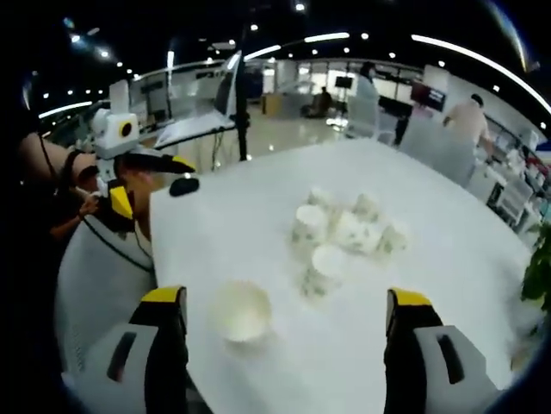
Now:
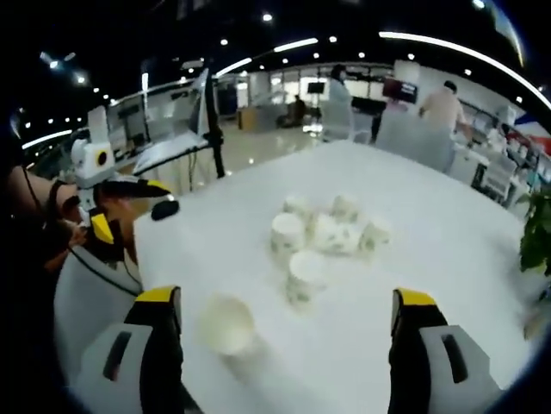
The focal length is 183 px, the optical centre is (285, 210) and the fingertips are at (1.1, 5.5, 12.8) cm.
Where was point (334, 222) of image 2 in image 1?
[356, 220]
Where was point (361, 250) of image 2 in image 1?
[378, 251]
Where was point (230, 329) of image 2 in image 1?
[242, 315]
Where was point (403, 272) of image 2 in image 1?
[416, 279]
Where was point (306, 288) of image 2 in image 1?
[324, 282]
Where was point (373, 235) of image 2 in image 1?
[391, 238]
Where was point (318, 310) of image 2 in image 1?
[332, 306]
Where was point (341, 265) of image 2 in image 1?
[359, 263]
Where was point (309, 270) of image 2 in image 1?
[330, 265]
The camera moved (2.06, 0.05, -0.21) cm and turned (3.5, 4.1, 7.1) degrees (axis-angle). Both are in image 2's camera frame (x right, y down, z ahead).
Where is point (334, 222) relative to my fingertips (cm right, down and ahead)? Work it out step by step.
Match in image 1: (356, 220)
Lens distortion: too large to triangulate
Estimated depth ≈ 31.6 cm
Right of the camera ≈ 8.7 cm
Down from the camera ≈ 2.2 cm
Offset = (right, down, depth) - fingertips = (8.7, 2.2, 31.6) - (1.1, 5.5, 12.8) = (7.6, -3.3, 18.8) cm
Would the fingertips close on that exact spot? no
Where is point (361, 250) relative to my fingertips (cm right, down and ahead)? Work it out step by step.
Match in image 1: (378, 251)
Lens distortion: too large to triangulate
Estimated depth ≈ 30.7 cm
Right of the camera ≈ 13.8 cm
Down from the camera ≈ 7.3 cm
Offset = (right, down, depth) - fingertips = (13.8, 7.3, 30.7) - (1.1, 5.5, 12.8) = (12.7, 1.8, 17.9) cm
Would the fingertips close on that exact spot? no
